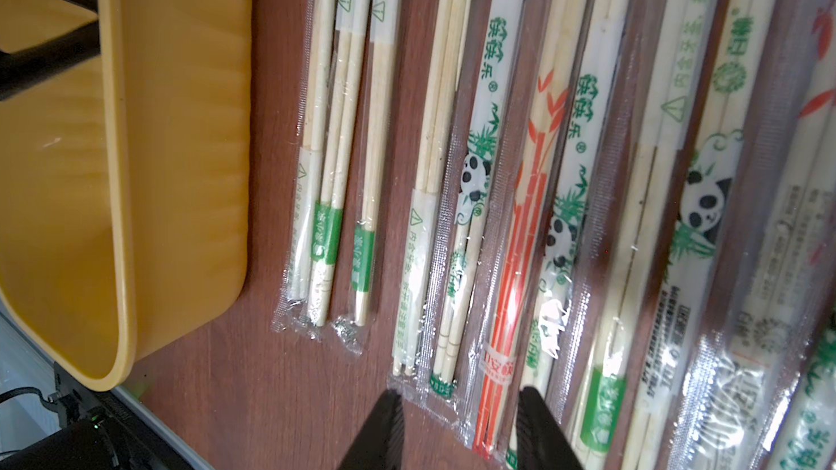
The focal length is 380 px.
In the image from the wrist camera, what shift lines the gripper up on the shallow yellow tray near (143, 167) in inches?
Answer:
Translate 4.9 inches to the left and 1.3 inches up.
Along the direction of approach, how far does the shallow yellow tray lie ahead of the tips in inches?
Answer:
2.8 inches ahead.
